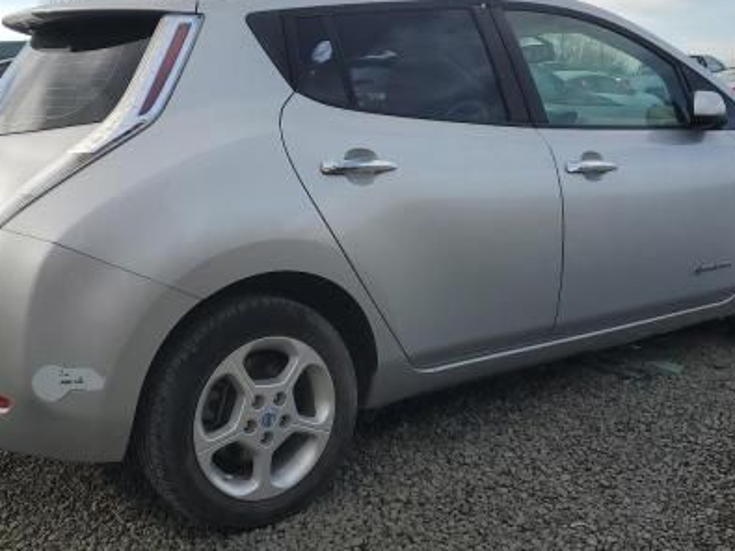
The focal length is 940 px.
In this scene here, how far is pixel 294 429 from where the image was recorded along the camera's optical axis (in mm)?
2929

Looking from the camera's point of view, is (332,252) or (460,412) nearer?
(332,252)

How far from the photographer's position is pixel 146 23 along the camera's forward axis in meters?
2.91

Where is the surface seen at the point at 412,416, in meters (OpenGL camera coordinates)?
(0.18, -0.55, -3.76)

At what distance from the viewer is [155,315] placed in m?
2.57

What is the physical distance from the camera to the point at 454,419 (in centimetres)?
372

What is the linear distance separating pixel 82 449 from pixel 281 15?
1487mm

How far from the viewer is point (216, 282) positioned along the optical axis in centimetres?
266

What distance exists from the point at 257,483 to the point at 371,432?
823 millimetres

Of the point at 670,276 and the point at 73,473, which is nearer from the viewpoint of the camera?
the point at 73,473

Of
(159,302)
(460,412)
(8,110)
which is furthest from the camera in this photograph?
(460,412)

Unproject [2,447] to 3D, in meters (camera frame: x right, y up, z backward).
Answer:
(-1.04, -0.49, -2.69)

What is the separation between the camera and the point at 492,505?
303 cm

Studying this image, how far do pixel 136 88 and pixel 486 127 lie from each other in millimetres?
1267

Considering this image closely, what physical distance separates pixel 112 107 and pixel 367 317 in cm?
102

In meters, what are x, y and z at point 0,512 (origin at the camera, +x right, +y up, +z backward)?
(-1.16, -0.75, -3.00)

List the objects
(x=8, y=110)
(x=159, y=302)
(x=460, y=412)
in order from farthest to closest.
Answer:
(x=460, y=412) > (x=8, y=110) > (x=159, y=302)

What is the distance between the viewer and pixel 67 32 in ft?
10.2

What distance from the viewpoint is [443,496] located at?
10.2 feet

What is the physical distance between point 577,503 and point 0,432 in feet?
5.77

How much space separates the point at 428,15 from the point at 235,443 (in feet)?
5.47

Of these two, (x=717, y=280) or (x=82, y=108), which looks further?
(x=717, y=280)

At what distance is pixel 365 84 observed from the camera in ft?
10.3
